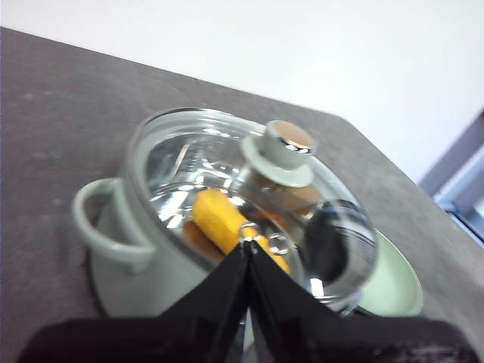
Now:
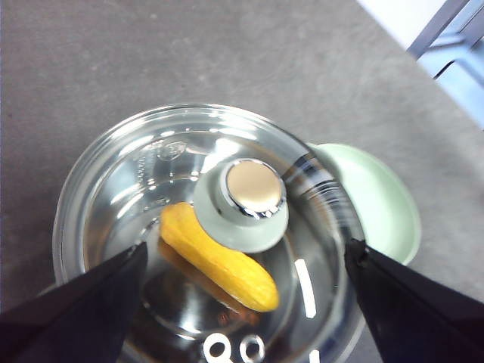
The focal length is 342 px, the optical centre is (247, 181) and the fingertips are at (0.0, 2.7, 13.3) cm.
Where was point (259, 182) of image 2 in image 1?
[297, 135]
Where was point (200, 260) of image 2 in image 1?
[223, 232]
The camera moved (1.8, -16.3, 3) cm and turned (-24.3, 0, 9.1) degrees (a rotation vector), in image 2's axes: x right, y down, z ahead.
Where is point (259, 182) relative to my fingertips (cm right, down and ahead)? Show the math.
Match in image 1: (297, 135)
Lens distortion: small
With the camera's turn undone = (297, 135) rotated by (24.3, 0, -9.1) degrees = (283, -41)
Parallax in y = -41 − 182 = -223 px
Pixels from centre = -41 − 181 = -222 px
Depth = (focal length × move down − pixels from centre × move ahead) ÷ parallax = (342 × (-16.3) − (-222) × 3) ÷ (-223) = (-5574.6 − (-666)) ÷ (-223) = -4908.6 ÷ (-223) = 22.0 cm
Right of the camera = (x − centre x) × depth ÷ focal length = (259 − 247) × 22.0 ÷ 342 = 0.8 cm
Down from the camera = (y − centre y) × depth ÷ focal length = (182 − 181) × 22.0 ÷ 342 = 0.1 cm
Offset = (right, down, depth) − fingertips = (0.8, 0.1, 22.0) − (0.0, 2.7, 13.3) = (0.8, -2.6, 8.7) cm
Between the fingers? no
